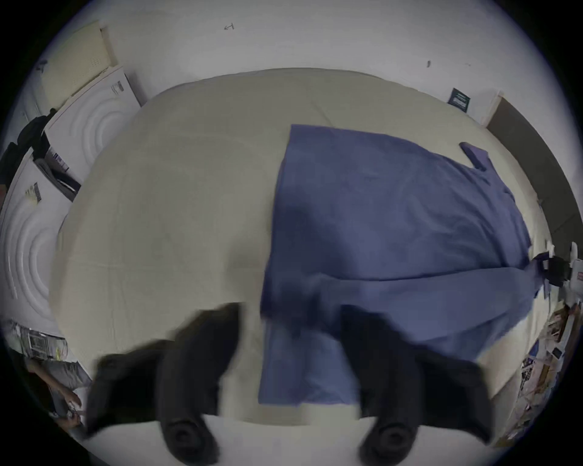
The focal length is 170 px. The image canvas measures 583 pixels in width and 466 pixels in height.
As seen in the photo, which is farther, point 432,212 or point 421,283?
point 432,212

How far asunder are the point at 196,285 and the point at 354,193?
203 millimetres

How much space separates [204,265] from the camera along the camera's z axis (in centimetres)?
16.0

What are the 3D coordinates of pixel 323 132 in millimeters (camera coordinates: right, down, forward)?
(52, -167, 250)

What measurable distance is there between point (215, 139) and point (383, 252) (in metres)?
0.306

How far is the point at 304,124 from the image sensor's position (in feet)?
0.860

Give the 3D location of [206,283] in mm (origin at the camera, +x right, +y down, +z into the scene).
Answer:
(-85, 50, 153)

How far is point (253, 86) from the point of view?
0.384 m

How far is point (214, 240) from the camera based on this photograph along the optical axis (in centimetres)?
17.2

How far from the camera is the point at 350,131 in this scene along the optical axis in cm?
25.4

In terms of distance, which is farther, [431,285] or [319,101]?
[319,101]

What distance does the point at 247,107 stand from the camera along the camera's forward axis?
30.5 centimetres

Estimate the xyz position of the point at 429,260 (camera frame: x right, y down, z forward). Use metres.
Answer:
(0.160, 0.031, 0.157)

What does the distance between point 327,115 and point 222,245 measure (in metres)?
0.300

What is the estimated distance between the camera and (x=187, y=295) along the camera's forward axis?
0.148 meters

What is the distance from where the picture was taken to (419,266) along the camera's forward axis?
0.511 feet

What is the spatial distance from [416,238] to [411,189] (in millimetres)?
78

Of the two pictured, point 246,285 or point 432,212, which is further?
point 432,212

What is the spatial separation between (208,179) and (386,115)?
397 millimetres

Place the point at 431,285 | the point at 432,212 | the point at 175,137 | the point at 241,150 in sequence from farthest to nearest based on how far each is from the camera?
the point at 175,137 → the point at 241,150 → the point at 432,212 → the point at 431,285

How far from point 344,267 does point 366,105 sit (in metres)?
0.403

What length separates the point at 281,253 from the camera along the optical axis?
16.5 centimetres

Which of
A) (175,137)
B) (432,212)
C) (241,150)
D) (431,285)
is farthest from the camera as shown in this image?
(175,137)
